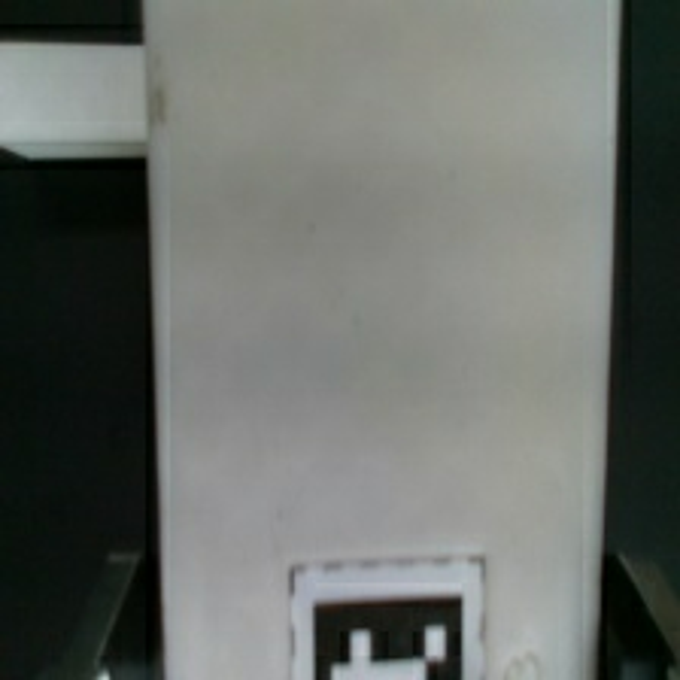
<question>Work out how far the surface at x=620, y=384 is from the camera's viewpoint. Measure in cm. Format: JSON</question>
<answer>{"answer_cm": 26.0}</answer>
<question>What distance separates the surface at x=639, y=547 from the camera? Measure in cm. Format: JSON</question>
<answer>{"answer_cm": 26.7}</answer>
<question>Would the surface at x=635, y=317 be farther from the viewpoint than the surface at x=53, y=632? Format: JSON</question>
<answer>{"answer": true}</answer>
<question>Along the viewing direction, how far away is the surface at x=116, y=435? Measure in cm. Format: JSON</question>
<answer>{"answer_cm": 21.8}</answer>
<question>So which is further, the surface at x=623, y=192 or the surface at x=47, y=274? Format: JSON</question>
<answer>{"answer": "surface at x=623, y=192"}</answer>
<question>Determine the distance from the surface at x=623, y=192 to the surface at x=47, y=274. Measure in cm. Format: JSON</question>
<answer>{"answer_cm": 28.0}</answer>
